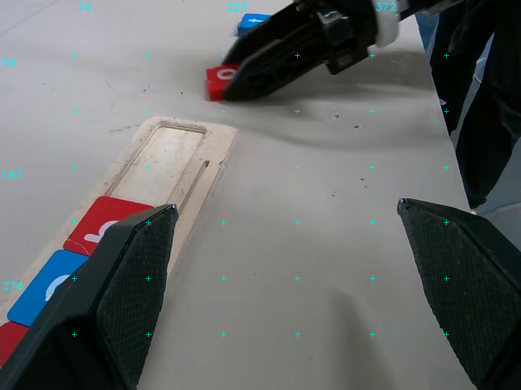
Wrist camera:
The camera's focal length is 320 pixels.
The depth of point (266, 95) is 217 mm.
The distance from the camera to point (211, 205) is 165 mm.
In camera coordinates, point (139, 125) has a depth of 207 mm.
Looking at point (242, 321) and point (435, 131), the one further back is point (435, 131).
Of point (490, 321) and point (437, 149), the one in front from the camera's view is point (490, 321).
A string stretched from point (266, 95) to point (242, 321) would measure 150 mm.
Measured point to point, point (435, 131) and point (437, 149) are 16 mm apart.
